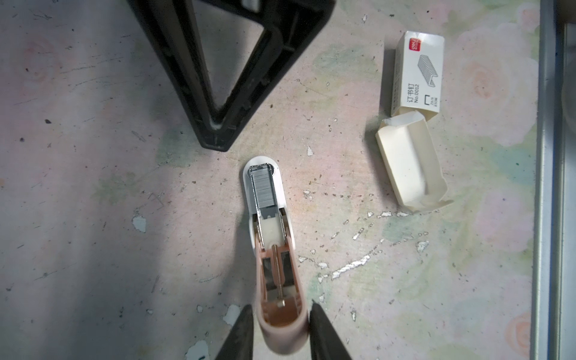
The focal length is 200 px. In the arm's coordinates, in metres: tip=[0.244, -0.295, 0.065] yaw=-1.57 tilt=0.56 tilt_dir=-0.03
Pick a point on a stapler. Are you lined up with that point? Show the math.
Stapler: at (271, 249)
Going straight down, the gripper lands at: (278, 312)
Gap right in the image ≈ -0.004 m
Gap up in the image ≈ 0.022 m
Image right, in the arm's axes = (cos(yaw), sin(yaw)) = (cos(-1.57), sin(-1.57)) = (0.001, -1.000)
Image up, in the arm's axes = (-sin(yaw), cos(yaw)) = (1.000, 0.001)
Move = gap right × image right + gap up × image up = -0.004 × (0.001, -1.000) + 0.022 × (1.000, 0.001) = (0.022, 0.004) m
Goal = tip + move = (0.244, -0.295) + (0.022, 0.004) = (0.266, -0.291) m
Distance to move = √(0.022² + 0.004²) = 0.022 m
Lined up (within 0.02 m)? 0.022 ≥ 0.02, so no
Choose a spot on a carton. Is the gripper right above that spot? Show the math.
Carton: at (418, 68)
Going straight down, the gripper lands at: (278, 312)
Gap right in the image ≈ 0.104 m
Gap up in the image ≈ 0.141 m
Image right, in the arm's axes = (cos(yaw), sin(yaw)) = (cos(-1.57), sin(-1.57)) = (0.001, -1.000)
Image up, in the arm's axes = (-sin(yaw), cos(yaw)) = (1.000, 0.001)
Move = gap right × image right + gap up × image up = 0.104 × (0.001, -1.000) + 0.141 × (1.000, 0.001) = (0.141, -0.104) m
Goal = tip + move = (0.244, -0.295) + (0.141, -0.104) = (0.385, -0.399) m
Distance to move = √(0.141² + (-0.104)²) = 0.175 m
Lined up (within 0.02 m)? 0.175 ≥ 0.02, so no
